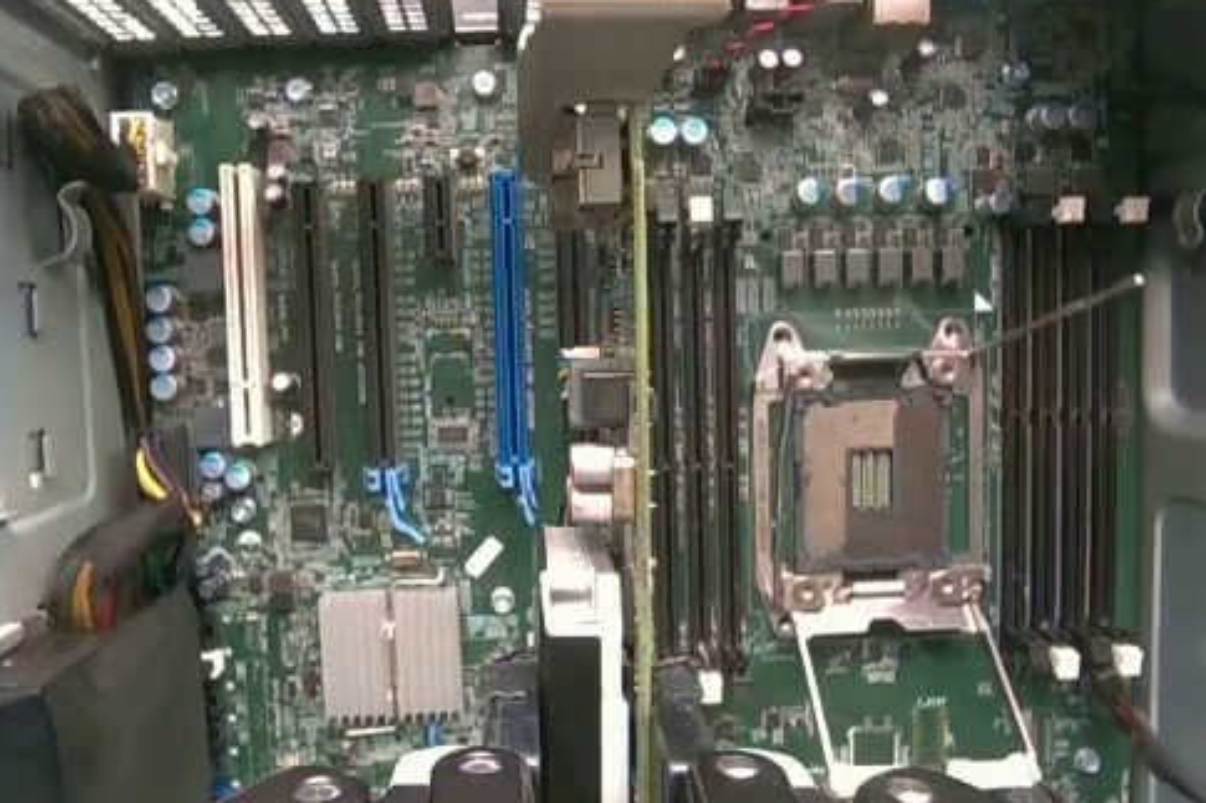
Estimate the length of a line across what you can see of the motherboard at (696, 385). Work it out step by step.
True span: about 31.7 cm
Opposite edges: (154, 371), (1134, 398)
Span in the image = sqrt((1134 - 154)^2 + (398 - 371)^2) = 980 px
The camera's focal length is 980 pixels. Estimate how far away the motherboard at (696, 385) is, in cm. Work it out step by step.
Distance = focal length * true span / span in the image = 980 * 31.7 / 980 = 31.7 cm
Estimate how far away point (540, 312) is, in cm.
31.2
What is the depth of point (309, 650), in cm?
31.8
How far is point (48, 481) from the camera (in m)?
0.259
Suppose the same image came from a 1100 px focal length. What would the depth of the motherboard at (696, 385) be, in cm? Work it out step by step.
Distance = focal length * true span / span in the image = 1100 * 31.7 / 980 = 35.6 cm
